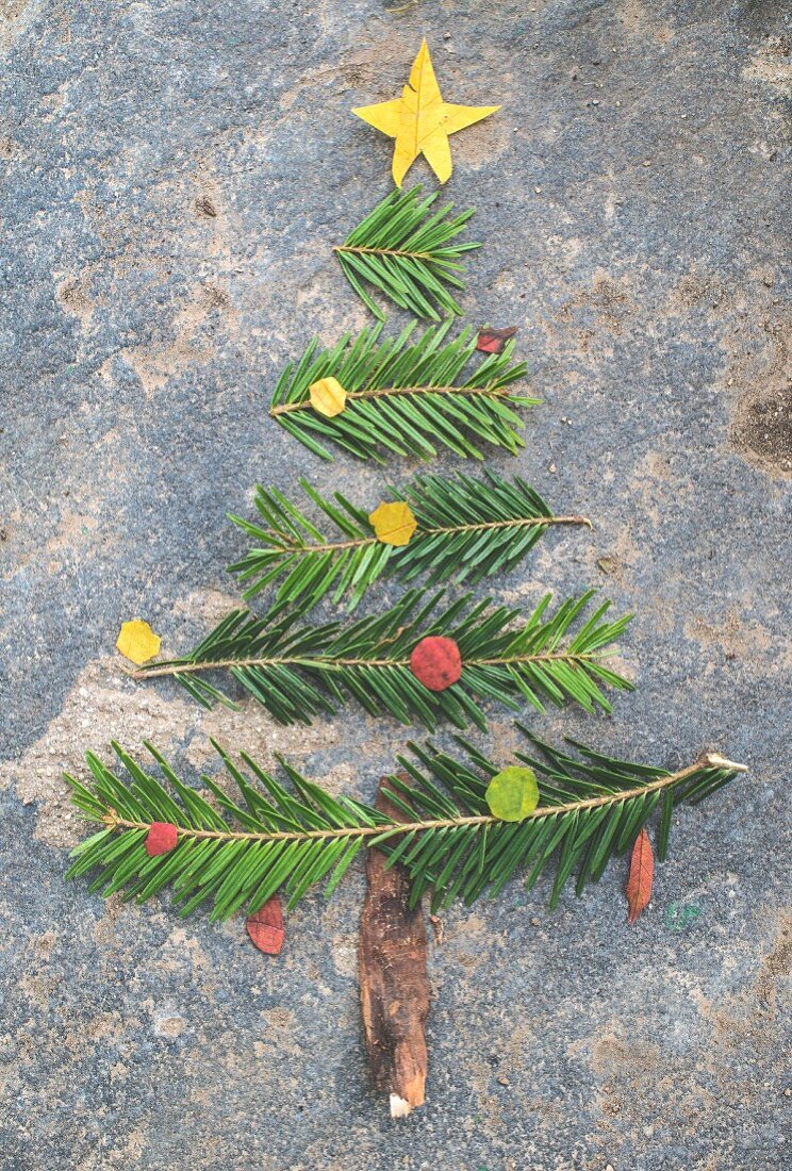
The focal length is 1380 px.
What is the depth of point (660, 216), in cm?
42.3
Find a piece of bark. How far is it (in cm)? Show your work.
Position in the image: (394, 978)
Opposite edges: (380, 784), (400, 1116)
Apparent size = sqrt((400 - 380)^2 + (1116 - 784)^2) = 333 px
Physical size ≈ 9.9 cm
Depth = focal length * physical size / apparent size = 1380 * 9.9 / 333 = 41.0 cm
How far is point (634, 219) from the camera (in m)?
0.423
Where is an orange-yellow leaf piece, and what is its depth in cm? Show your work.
Position in the image: (422, 120)
Opposite edges: (399, 186), (426, 43)
Apparent size = sqrt((426 - 399)^2 + (186 - 43)^2) = 146 px
Physical size ≈ 4.5 cm
Depth = focal length * physical size / apparent size = 1380 * 4.5 / 146 = 42.5 cm
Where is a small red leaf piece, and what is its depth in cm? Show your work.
Position in the image: (640, 876)
Opposite edges: (633, 922), (644, 829)
Apparent size = sqrt((644 - 633)^2 + (922 - 829)^2) = 94 px
Physical size ≈ 2.8 cm
Depth = focal length * physical size / apparent size = 1380 * 2.8 / 94 = 41.1 cm
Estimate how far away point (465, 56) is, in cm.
42.4
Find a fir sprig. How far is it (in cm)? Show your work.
Position in the image: (339, 828)
Opposite edges: (71, 856), (742, 768)
Apparent size = sqrt((742 - 71)^2 + (856 - 768)^2) = 677 px
Physical size ≈ 19.9 cm
Depth = focal length * physical size / apparent size = 1380 * 19.9 / 677 = 40.6 cm
